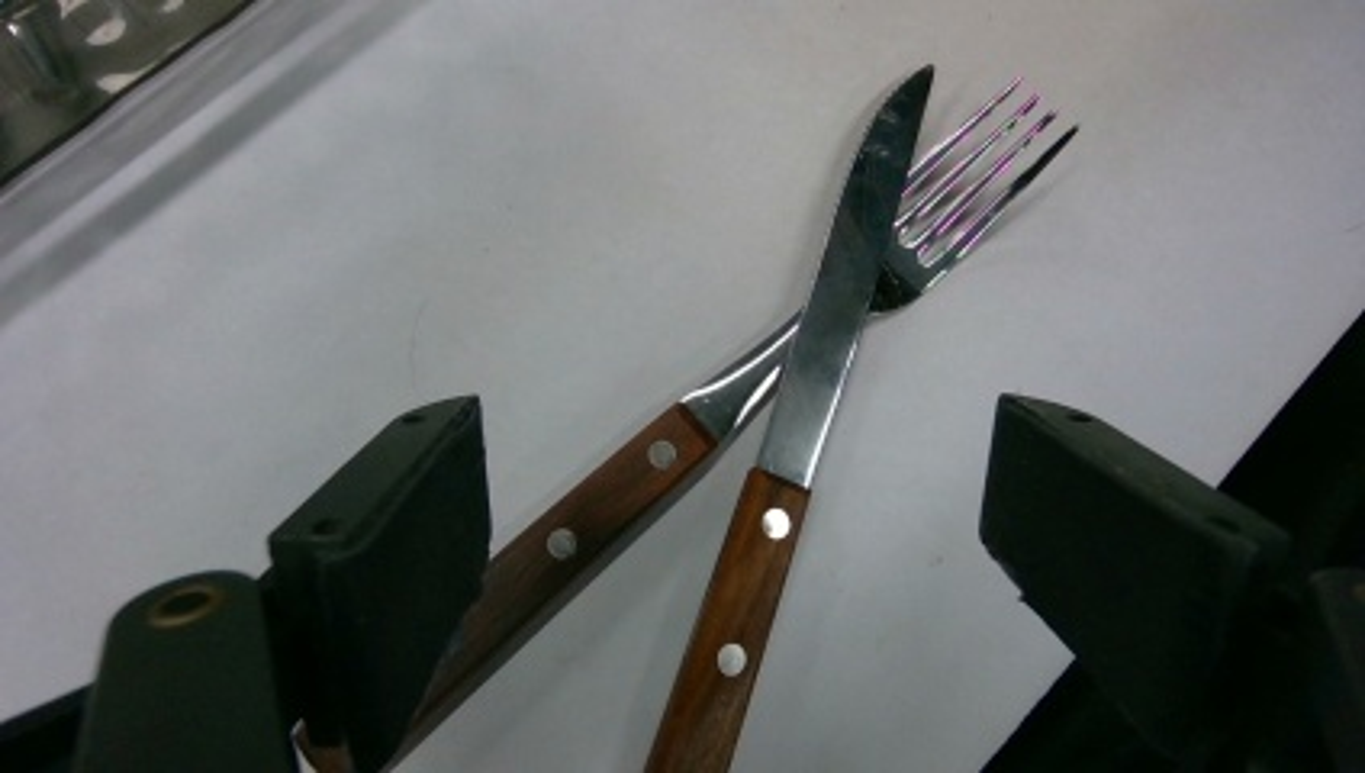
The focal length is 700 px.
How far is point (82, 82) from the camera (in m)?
0.149
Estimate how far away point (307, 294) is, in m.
0.155
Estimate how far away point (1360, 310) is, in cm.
16.9
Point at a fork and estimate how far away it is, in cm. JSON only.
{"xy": [610, 507], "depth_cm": 14.2}
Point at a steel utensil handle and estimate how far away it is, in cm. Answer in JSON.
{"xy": [719, 674], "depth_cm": 13.6}
